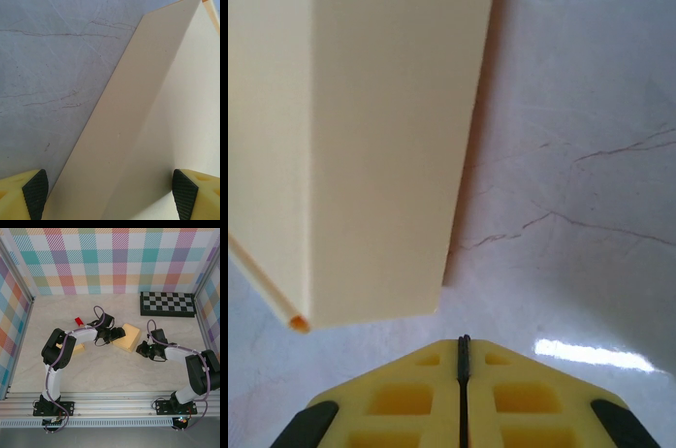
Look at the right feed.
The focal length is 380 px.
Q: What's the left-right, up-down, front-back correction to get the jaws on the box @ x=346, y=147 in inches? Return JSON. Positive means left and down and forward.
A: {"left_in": 1.1, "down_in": -1.9, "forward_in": 0.7}
